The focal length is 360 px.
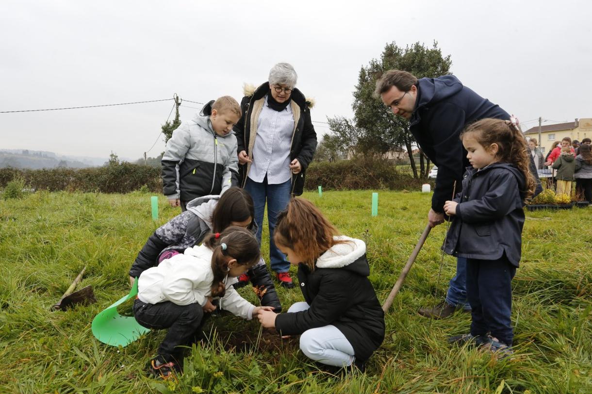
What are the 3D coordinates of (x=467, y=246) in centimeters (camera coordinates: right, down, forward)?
(102, 30, 215)

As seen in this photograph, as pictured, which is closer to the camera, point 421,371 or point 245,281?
point 421,371

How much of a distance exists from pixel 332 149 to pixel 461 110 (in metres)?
17.4

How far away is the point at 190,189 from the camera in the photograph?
3091 millimetres

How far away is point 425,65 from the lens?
54.0ft

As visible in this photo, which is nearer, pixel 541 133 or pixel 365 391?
pixel 365 391

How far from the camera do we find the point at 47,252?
149 inches

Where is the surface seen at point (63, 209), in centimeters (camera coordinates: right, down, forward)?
(-385, 21, 592)

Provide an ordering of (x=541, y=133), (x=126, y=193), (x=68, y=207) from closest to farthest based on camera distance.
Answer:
1. (x=68, y=207)
2. (x=126, y=193)
3. (x=541, y=133)

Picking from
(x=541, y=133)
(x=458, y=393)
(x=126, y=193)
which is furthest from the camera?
(x=541, y=133)

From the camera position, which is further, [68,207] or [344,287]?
[68,207]

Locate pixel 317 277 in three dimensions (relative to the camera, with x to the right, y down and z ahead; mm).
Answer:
(117, 444, 1985)

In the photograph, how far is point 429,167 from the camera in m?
17.7

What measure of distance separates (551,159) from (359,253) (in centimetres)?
1214

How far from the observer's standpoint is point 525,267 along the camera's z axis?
328 centimetres

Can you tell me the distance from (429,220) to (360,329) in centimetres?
113

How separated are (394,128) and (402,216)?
10528 mm

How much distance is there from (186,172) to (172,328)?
1.42 m

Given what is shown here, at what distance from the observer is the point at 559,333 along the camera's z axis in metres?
2.33

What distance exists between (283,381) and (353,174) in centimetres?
1505

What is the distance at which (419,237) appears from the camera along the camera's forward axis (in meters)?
4.80

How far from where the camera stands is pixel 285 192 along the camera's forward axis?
362cm

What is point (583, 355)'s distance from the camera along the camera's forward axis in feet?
6.90
